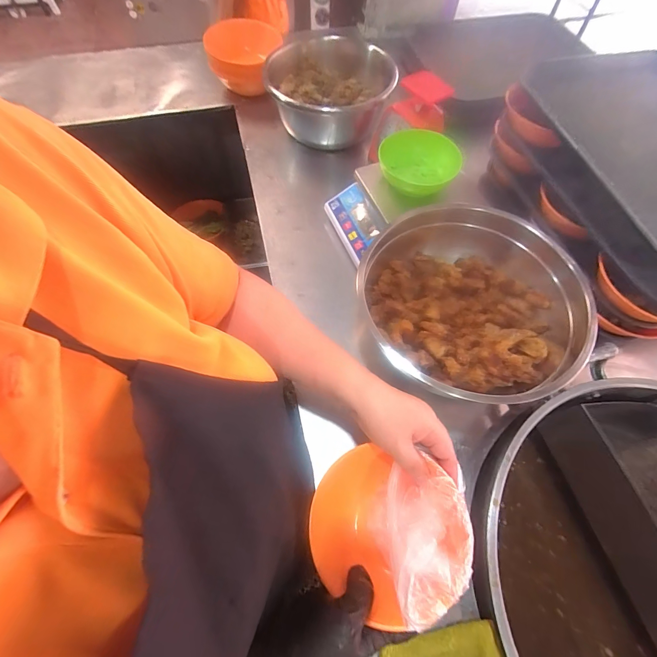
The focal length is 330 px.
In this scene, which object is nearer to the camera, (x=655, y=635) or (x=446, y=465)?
(x=446, y=465)

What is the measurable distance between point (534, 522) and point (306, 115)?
0.842 meters

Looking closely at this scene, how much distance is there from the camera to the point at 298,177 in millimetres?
753

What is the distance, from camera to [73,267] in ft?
0.574

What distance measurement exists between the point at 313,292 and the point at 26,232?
1.494 feet

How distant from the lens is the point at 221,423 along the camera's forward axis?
0.756ft

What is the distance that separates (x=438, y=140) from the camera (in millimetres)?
560

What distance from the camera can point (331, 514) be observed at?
36.1cm

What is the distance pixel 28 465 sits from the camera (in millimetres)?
147

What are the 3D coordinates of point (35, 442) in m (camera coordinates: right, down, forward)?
(-0.128, 0.050, 0.146)

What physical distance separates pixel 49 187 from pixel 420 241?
490 millimetres

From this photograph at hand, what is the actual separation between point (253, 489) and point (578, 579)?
0.584 meters

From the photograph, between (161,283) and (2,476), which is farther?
(161,283)

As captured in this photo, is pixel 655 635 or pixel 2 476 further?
pixel 655 635

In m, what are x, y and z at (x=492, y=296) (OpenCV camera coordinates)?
(0.255, -0.050, 0.520)

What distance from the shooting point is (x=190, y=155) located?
1.238 meters

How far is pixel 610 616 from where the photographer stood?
0.507 metres

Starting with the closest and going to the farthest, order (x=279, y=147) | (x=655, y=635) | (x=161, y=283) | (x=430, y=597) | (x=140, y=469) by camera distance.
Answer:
(x=140, y=469) < (x=161, y=283) < (x=430, y=597) < (x=655, y=635) < (x=279, y=147)

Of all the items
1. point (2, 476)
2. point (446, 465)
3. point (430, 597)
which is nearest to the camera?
point (2, 476)

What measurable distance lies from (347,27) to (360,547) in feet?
4.629

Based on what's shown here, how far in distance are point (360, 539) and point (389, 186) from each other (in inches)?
20.65

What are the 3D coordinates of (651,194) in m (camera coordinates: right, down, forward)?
(0.429, -0.178, 0.445)

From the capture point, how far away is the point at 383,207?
57.9 cm
